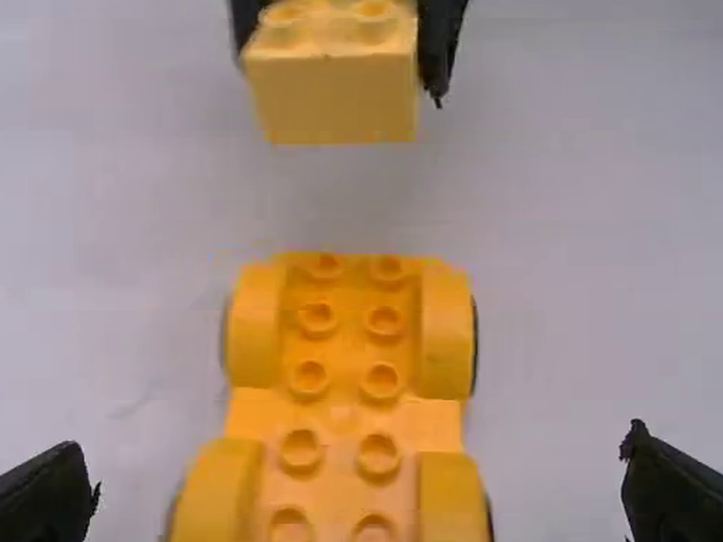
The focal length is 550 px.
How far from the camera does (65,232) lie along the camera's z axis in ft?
0.602

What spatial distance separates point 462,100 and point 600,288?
0.104 m

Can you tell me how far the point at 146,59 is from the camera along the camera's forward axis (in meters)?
0.253

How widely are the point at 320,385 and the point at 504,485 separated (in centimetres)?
5.2

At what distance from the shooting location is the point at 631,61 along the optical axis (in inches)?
9.95

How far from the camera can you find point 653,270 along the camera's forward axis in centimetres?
17.3

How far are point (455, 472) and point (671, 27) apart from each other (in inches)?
10.64

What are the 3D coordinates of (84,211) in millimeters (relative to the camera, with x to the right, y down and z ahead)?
(-97, -21, 189)

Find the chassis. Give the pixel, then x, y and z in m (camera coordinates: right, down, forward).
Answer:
(344, 420), at (-0.004, 0.032, 0.117)

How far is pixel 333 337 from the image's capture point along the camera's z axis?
0.130m

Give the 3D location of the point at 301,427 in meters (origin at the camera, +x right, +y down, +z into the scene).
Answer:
(-0.012, 0.032, 0.113)

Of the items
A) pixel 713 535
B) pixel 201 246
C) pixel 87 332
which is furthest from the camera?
pixel 201 246

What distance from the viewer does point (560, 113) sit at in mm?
227

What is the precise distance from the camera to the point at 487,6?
0.287 m

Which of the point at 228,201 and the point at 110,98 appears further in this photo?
the point at 110,98

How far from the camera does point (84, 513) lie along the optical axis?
0.093 metres

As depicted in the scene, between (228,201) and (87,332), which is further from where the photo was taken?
(228,201)

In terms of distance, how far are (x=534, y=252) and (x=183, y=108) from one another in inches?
6.01
